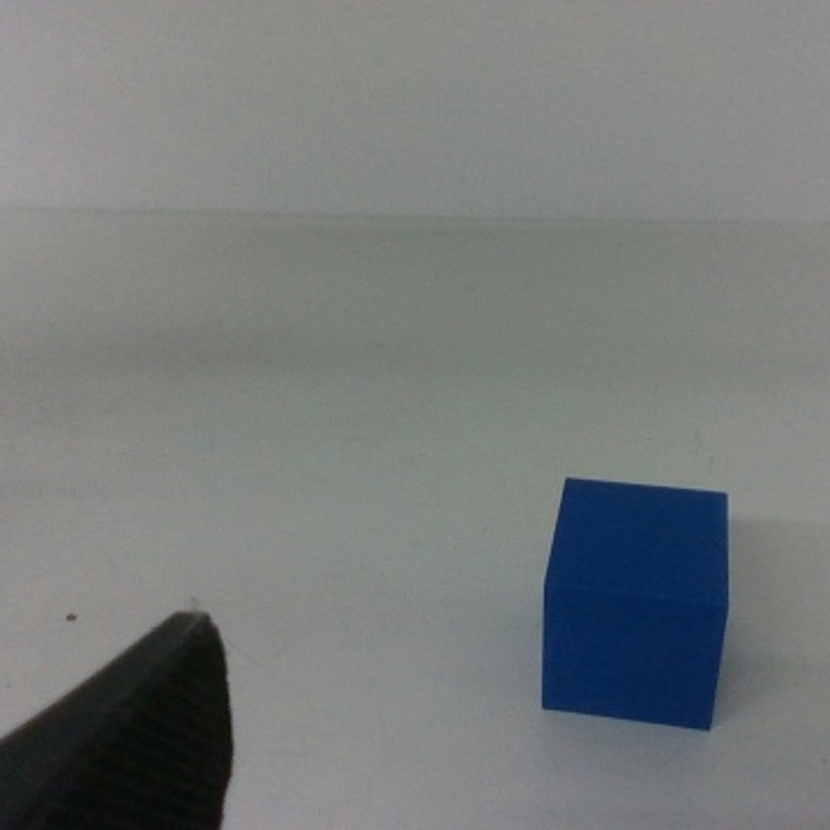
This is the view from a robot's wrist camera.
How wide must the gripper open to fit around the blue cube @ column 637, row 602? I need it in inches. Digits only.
1.9
